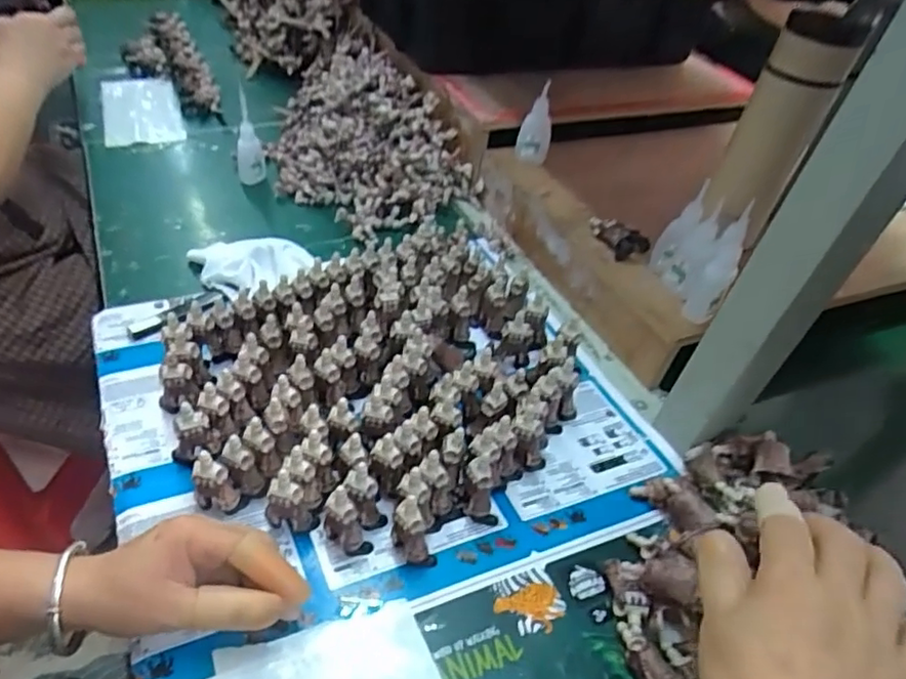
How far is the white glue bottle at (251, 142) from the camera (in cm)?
71.4
